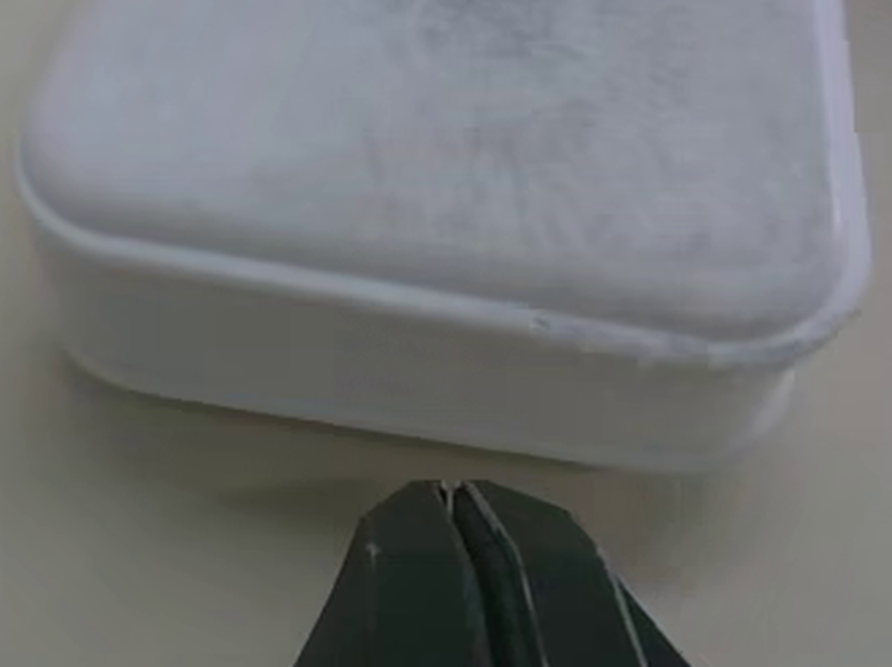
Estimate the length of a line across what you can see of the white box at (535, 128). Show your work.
Physical span ≈ 7.2 cm
Edge pixels: (25, 128), (852, 128)
Span in pixels = 852 − 25 = 827 px
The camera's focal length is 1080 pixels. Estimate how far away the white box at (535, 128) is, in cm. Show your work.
Depth = focal length × physical span ÷ span in pixels = 1080 × 7.2 ÷ 827 = 9.4 cm
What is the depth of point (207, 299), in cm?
9.1
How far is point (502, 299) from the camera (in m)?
0.084
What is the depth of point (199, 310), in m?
0.092
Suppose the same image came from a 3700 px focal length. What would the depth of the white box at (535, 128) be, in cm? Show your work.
Depth = focal length × physical span ÷ span in pixels = 3700 × 7.2 ÷ 827 = 32.2 cm
